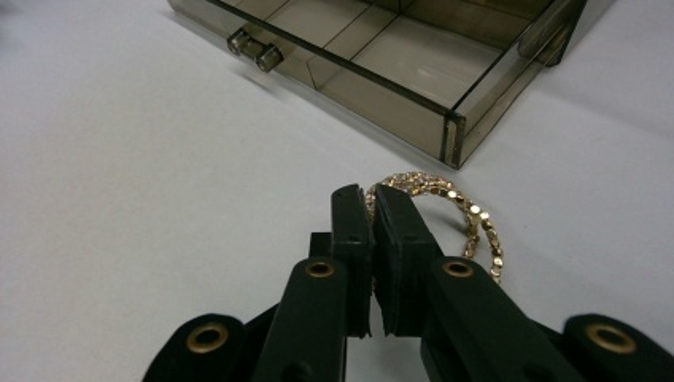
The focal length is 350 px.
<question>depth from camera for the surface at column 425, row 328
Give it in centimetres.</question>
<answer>approx. 7.2 centimetres</answer>
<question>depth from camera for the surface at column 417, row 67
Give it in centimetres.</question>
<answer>approx. 16.6 centimetres</answer>
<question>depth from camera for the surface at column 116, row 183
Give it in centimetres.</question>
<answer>approx. 16.5 centimetres</answer>
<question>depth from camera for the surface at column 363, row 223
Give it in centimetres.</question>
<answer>approx. 8.2 centimetres</answer>
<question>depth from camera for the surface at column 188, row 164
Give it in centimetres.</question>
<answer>approx. 16.3 centimetres</answer>
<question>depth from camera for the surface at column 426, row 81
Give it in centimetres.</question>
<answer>approx. 16.0 centimetres</answer>
